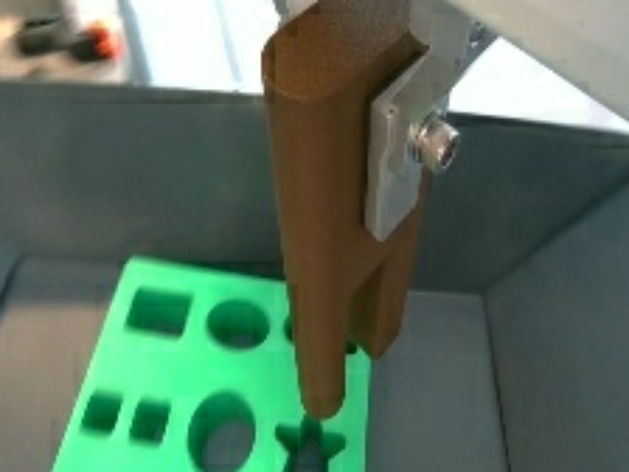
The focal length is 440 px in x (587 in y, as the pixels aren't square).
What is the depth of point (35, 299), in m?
0.436
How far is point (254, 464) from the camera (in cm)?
32.8
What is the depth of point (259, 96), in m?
0.370
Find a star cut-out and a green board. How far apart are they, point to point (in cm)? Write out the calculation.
Star cut-out: pixel (310, 450), depth ≈ 37.7 cm
Green board: pixel (192, 470), depth ≈ 32.4 cm
Difference in the image plane ≈ 8.5 cm
Depth difference = 37.7 − 32.4 = 5.3 cm
Straight-line distance = √(difference in the image plane² + depth difference²) = √(8.5² + 5.3²) = 10.0 cm
